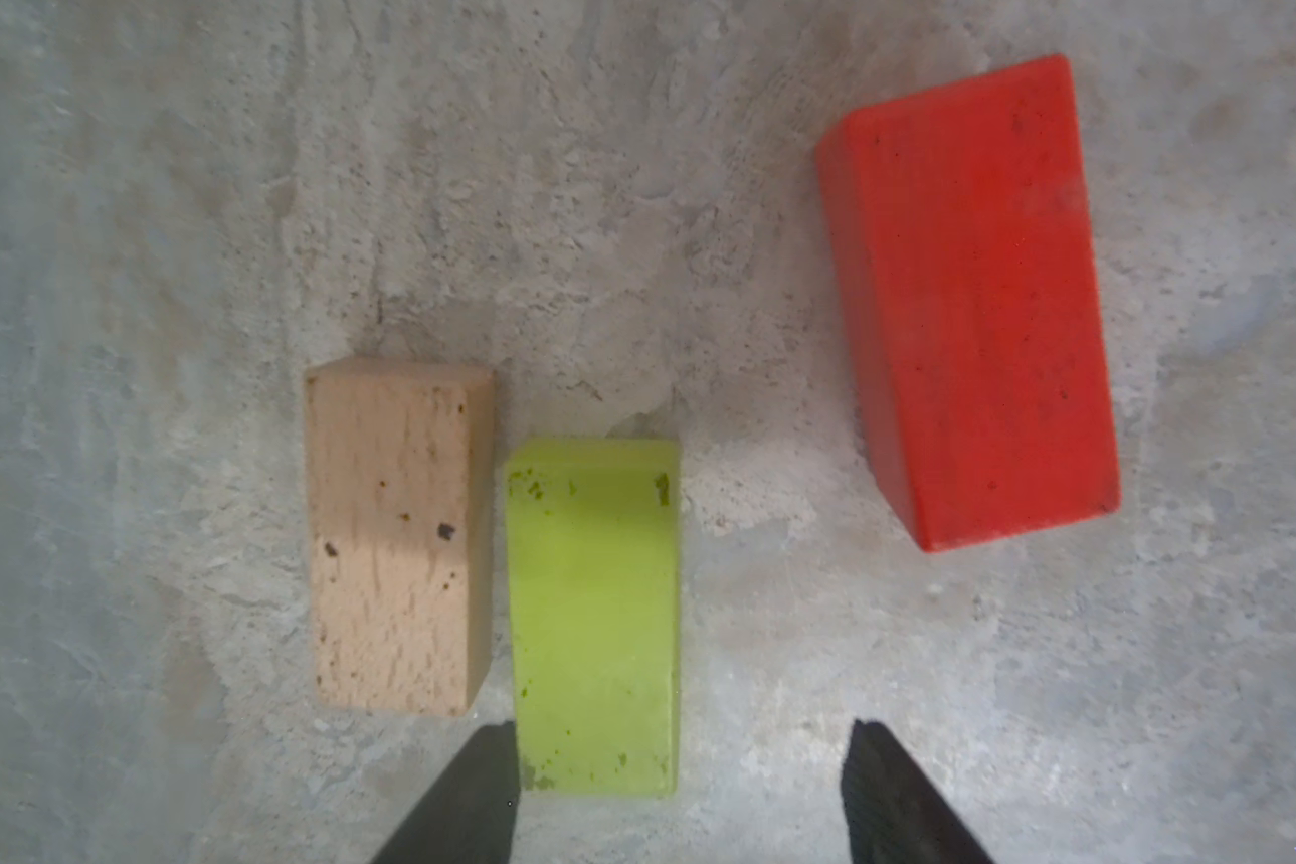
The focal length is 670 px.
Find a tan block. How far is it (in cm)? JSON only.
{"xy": [397, 417], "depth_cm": 11.5}
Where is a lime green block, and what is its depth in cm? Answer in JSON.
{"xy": [591, 493], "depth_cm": 11.6}
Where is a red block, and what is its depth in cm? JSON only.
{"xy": [953, 170], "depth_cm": 8.9}
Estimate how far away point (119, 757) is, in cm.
14.7
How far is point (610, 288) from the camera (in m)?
0.12
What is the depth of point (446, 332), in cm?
12.7
